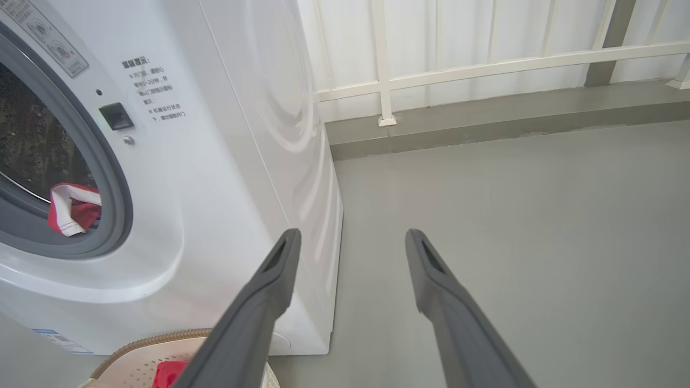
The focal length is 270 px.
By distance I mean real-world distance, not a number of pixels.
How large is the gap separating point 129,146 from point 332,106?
90.3 centimetres

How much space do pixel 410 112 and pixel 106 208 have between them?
103.1 cm

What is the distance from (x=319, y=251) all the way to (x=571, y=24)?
111.8 cm

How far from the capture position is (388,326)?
48.6 centimetres

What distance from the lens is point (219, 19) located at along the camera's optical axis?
22.0 centimetres

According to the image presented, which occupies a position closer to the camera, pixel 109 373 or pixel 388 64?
pixel 109 373

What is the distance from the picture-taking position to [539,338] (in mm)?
419

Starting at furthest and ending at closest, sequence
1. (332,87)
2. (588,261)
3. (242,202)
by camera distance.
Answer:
1. (332,87)
2. (588,261)
3. (242,202)

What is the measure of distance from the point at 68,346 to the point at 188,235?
53.0 centimetres

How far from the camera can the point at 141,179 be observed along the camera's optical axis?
0.875ft

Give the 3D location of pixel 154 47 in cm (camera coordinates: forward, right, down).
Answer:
(17.6, -13.0, -10.0)

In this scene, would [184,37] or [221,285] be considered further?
[221,285]

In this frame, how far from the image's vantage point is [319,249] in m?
0.46

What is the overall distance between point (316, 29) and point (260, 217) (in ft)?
2.87

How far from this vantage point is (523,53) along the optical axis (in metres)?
0.92

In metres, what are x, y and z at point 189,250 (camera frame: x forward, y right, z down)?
(0.300, -0.177, 0.067)

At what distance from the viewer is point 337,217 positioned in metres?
0.67

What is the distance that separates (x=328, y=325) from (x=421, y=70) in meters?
0.92

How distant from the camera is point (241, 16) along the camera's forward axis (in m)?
0.26

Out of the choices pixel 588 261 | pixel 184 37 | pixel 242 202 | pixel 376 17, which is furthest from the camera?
pixel 376 17

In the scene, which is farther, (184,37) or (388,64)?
(388,64)

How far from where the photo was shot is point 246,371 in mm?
54

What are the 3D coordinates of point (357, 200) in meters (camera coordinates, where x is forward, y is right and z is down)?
(0.800, 0.041, 0.025)
